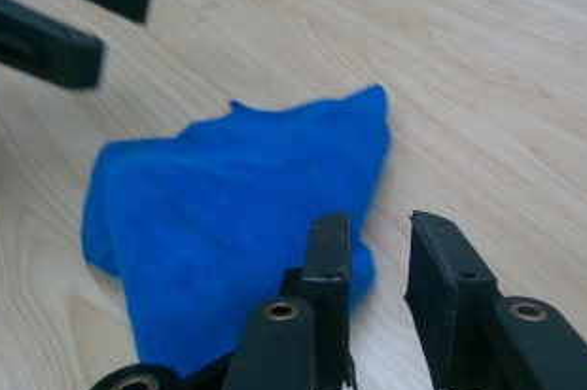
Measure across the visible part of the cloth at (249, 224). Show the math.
Actual span ~ 13.0 cm
Opposite edges: (108, 272), (375, 183)
Apparent span = sqrt((375 - 108)**2 + (272 - 183)**2) = 281 px
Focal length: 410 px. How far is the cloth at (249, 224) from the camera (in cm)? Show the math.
Distance from the camera = focal length * actual span / apparent span = 410 * 13.0 / 281 = 19.0 cm
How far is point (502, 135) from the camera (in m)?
0.243
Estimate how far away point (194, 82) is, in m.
0.282
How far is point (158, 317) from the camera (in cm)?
15.2
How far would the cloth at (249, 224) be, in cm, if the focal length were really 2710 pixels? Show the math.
Distance from the camera = focal length * actual span / apparent span = 2710 * 13.0 / 281 = 125.4 cm
